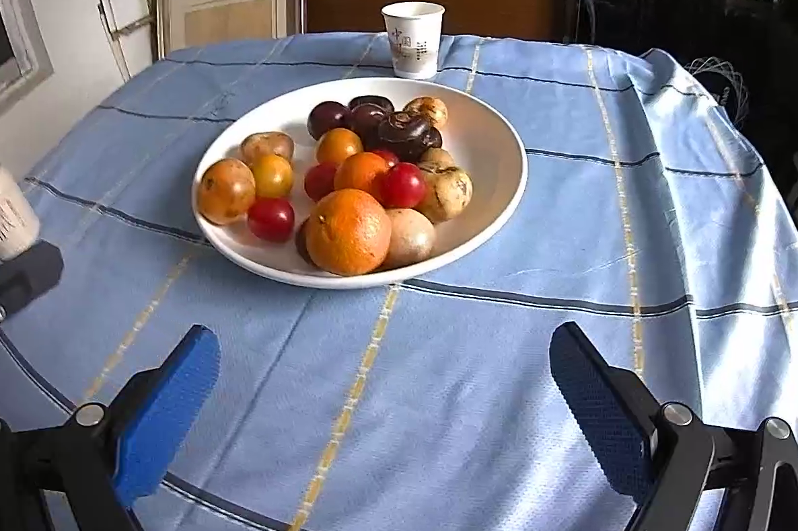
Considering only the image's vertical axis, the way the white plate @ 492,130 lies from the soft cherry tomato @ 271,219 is up.
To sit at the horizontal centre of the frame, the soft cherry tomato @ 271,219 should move right.
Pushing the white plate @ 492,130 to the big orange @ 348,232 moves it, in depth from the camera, closer
